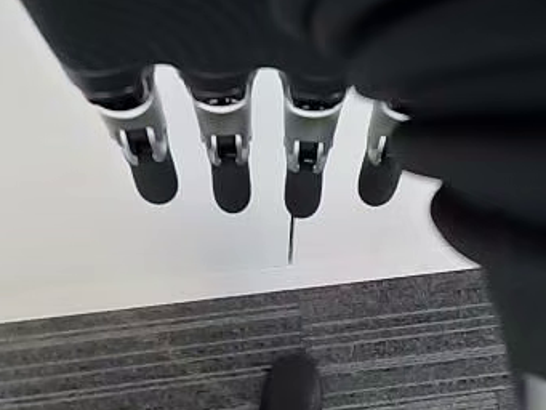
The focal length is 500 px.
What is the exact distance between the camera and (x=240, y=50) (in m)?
0.07

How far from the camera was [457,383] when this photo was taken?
1.708ft

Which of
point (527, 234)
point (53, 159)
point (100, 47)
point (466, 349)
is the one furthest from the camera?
point (466, 349)

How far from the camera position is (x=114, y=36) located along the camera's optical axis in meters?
0.08

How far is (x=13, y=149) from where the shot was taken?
0.863ft

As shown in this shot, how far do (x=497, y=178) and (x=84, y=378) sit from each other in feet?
1.93

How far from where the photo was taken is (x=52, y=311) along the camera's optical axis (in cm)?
56.2

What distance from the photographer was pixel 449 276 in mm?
566

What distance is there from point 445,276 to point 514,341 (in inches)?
21.25

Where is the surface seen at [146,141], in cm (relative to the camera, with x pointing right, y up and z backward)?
(-3.4, 1.6, -14.5)

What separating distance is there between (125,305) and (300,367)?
21.0 centimetres

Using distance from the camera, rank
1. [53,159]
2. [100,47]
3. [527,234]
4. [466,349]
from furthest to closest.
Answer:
[466,349] → [53,159] → [100,47] → [527,234]

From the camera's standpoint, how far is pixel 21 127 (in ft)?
0.81

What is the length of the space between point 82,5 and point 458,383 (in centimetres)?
55.2

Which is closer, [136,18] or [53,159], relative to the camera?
[136,18]

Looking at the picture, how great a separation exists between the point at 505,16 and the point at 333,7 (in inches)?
0.71

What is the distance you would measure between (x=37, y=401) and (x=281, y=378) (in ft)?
0.89

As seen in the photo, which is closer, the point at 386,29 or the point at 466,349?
the point at 386,29

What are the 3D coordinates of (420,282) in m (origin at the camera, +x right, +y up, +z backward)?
(0.172, -0.090, -0.566)

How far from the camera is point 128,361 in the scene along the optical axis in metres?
0.56

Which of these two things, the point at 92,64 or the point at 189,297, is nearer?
the point at 92,64

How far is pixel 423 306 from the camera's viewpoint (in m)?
0.56

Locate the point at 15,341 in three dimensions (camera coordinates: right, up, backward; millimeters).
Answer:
(-292, -157, -576)
